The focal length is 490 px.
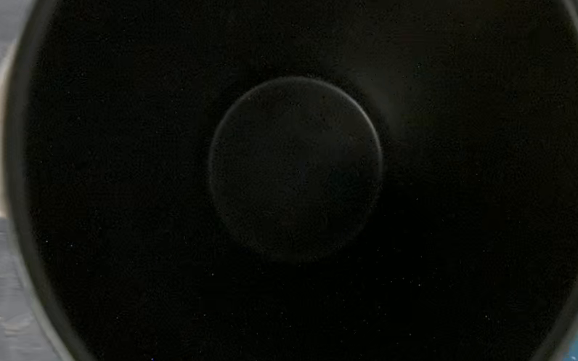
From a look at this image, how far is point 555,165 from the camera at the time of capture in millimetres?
79

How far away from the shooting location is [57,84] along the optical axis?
0.241 ft

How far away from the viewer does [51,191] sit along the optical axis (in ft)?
0.240

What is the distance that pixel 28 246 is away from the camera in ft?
0.219

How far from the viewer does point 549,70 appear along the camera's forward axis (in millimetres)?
77

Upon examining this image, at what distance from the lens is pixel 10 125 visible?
0.218 ft

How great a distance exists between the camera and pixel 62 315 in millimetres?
67

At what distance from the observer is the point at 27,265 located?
0.067 m
